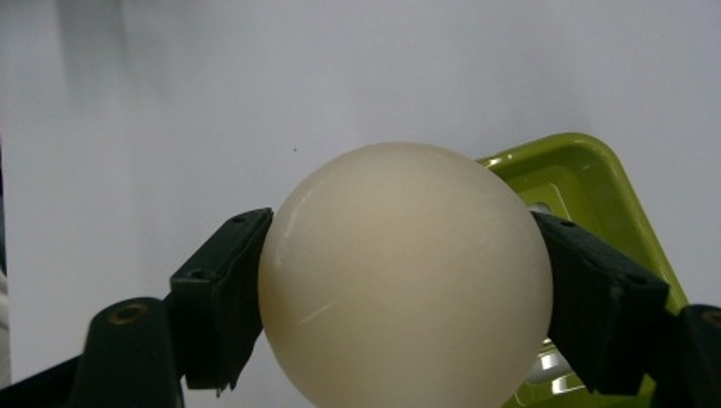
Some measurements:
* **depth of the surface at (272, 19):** 8.8 inches
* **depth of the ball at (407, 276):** 2.8 inches
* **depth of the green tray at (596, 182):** 6.6 inches
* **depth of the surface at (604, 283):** 2.6 inches
